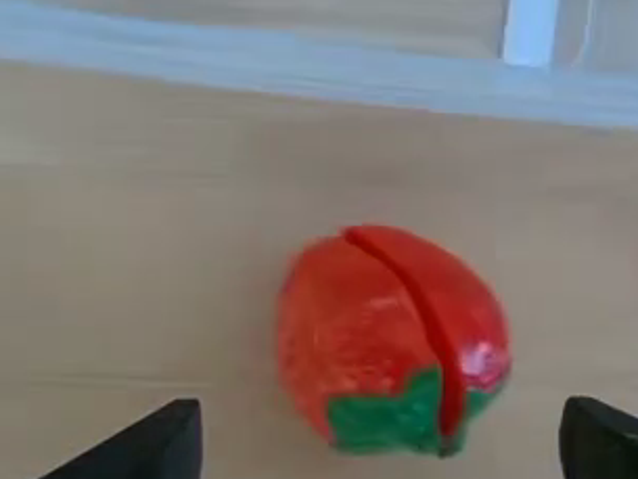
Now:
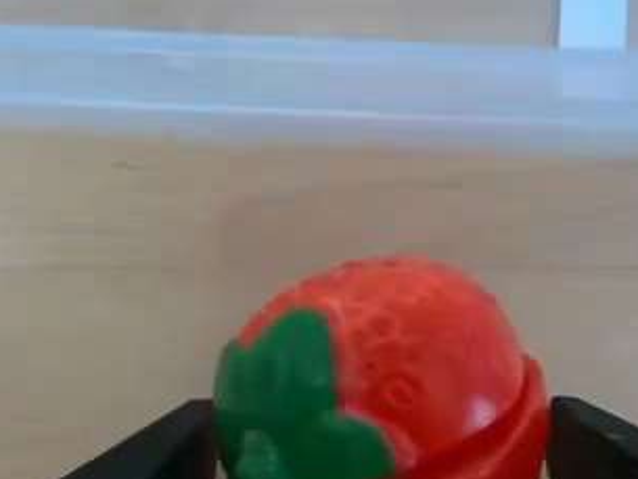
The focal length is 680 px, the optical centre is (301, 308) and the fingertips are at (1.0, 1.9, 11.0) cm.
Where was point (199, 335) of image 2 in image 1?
[217, 231]
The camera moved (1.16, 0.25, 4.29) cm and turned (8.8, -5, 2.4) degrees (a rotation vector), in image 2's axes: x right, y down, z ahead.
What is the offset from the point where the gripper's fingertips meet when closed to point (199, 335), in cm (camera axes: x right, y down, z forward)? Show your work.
Same point in image 1: (217, 231)
Lens distortion: small
Corrected for the turn = (217, 231) rotated by (-8.8, 5, -2.4) degrees = (276, 338)
Parallax in x = 276 - 199 = 77 px
Pixels from centre = 276 - 301 = -25 px
Depth = (focal length * move right - pixels from centre * move ahead) / parallax = (680 * 1.16 - (-25) * 4.29) / 77 = (788.8 - (-107.25)) / 77 = 896.05 / 77 = 11.6 cm
Right of the camera = (x - centre x) * depth / focal length = (199 - 301) * 11.6 / 680 = -1.7 cm
Down from the camera = (y - centre y) * depth / focal length = (335 - 308) * 11.6 / 680 = 0.5 cm
Offset = (right, down, depth) - fingertips = (-1.7, 0.5, 11.6) - (1.0, 1.9, 11.0) = (-2.7, -1.4, 0.6) cm
Between the fingers? maybe
